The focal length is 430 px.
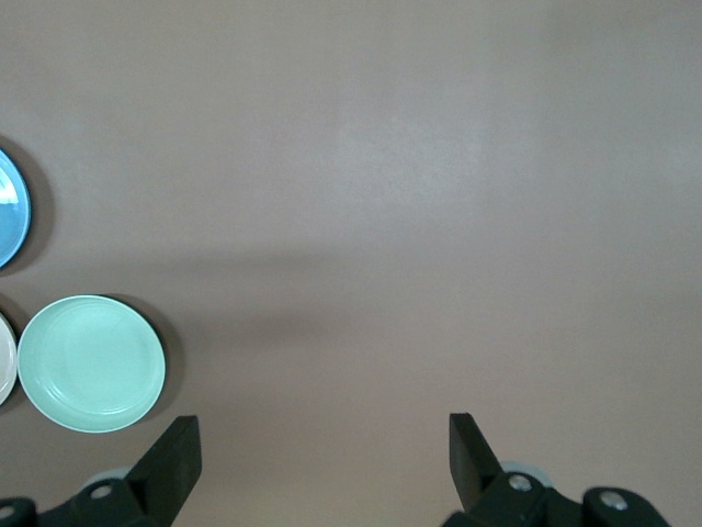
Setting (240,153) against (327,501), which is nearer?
(240,153)

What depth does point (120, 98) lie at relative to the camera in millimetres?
550

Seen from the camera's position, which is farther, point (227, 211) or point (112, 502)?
point (227, 211)

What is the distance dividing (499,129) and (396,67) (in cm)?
16.0

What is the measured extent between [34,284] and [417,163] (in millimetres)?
555

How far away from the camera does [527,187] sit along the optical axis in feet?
1.912

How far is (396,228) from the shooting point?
1.925ft

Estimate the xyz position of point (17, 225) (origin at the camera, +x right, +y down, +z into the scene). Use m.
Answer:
(-0.446, -0.052, 0.556)

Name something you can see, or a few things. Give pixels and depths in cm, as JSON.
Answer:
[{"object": "mint plate", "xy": [91, 362], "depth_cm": 59.6}]

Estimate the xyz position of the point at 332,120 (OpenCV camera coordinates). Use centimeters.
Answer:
(-2.8, -19.2, 56.2)

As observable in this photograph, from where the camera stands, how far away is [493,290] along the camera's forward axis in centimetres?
60.4

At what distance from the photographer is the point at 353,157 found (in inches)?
22.46

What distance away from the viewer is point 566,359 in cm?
62.3

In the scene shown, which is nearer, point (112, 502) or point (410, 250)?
point (112, 502)

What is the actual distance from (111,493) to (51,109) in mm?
618

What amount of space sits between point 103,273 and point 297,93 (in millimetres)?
363

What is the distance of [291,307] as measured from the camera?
60.0 centimetres

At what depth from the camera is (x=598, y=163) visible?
0.580m
